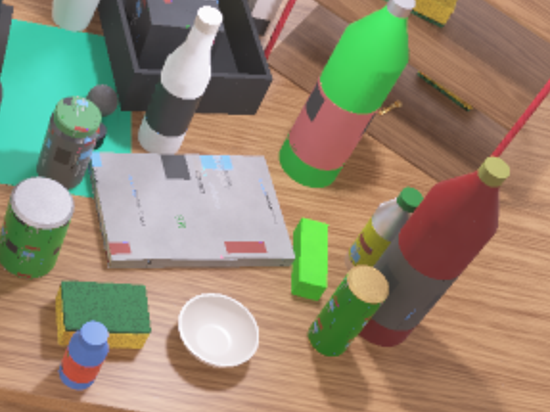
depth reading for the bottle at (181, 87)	1.45 m
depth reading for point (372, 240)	1.48 m
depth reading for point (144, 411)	1.30 m
